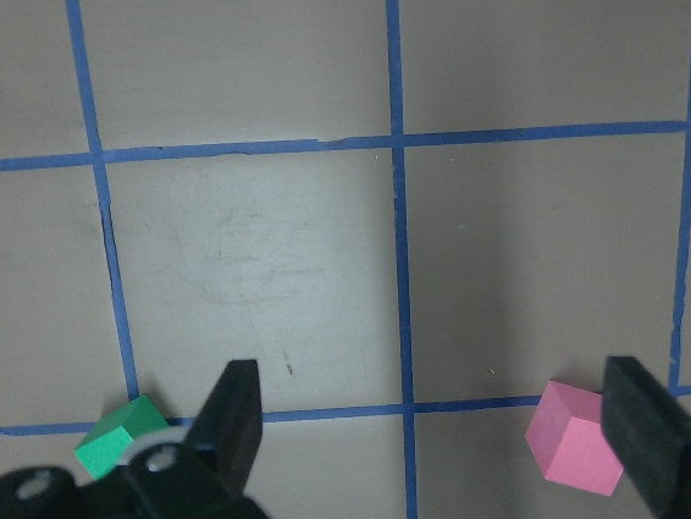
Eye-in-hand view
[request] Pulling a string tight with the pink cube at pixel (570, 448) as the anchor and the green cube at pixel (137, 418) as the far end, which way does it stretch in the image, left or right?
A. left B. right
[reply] A
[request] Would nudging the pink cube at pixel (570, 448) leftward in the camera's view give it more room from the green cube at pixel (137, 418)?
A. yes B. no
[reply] B
